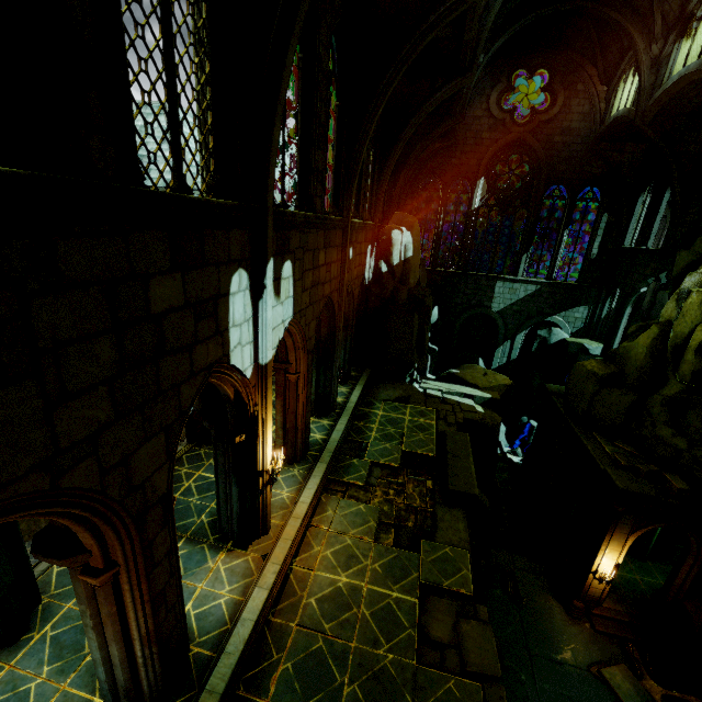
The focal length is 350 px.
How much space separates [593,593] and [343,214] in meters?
17.7

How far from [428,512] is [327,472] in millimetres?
3037

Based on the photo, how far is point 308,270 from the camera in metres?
8.63

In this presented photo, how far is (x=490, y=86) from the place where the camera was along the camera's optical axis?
928 inches

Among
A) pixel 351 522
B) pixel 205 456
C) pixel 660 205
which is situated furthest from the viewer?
pixel 660 205

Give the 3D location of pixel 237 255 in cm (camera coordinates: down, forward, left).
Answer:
(-146, 534, 173)

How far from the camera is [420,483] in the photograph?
35.7 ft

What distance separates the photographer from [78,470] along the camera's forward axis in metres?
3.23

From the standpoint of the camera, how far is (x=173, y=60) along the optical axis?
12.8 feet

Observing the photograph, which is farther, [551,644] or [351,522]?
[551,644]

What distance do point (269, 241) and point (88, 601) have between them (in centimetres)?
555

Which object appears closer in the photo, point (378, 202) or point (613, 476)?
point (613, 476)

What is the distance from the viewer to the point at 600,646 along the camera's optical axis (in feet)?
45.1

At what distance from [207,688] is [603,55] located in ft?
109

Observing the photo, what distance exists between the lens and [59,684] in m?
5.32

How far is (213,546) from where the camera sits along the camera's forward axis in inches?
304

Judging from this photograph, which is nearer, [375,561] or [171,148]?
[171,148]

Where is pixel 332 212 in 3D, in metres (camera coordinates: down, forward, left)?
(-4.16, 10.53, 0.54)

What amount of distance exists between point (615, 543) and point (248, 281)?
16.4m

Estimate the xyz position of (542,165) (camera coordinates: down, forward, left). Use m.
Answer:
(-12.86, 24.28, -13.24)

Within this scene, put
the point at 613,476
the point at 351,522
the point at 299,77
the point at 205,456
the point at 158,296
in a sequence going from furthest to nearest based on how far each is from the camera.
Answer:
1. the point at 613,476
2. the point at 205,456
3. the point at 351,522
4. the point at 299,77
5. the point at 158,296

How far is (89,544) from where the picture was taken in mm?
3861

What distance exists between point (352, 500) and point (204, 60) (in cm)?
974
